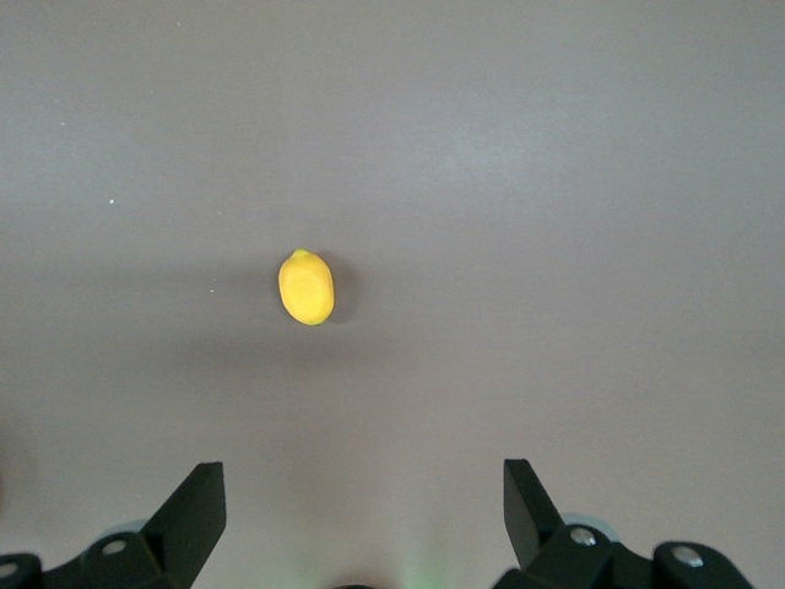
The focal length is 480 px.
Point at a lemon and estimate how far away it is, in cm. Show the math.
Location: (303, 276)
Opposite edges: (306, 250), (306, 324)
Span in the image = 324 - 250 = 74 px
Actual span ≈ 8.5 cm
Depth = focal length × actual span / span in the image = 480 × 8.5 / 74 = 55.1 cm
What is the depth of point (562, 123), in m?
0.55
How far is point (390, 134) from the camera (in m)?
0.56
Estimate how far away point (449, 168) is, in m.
0.56
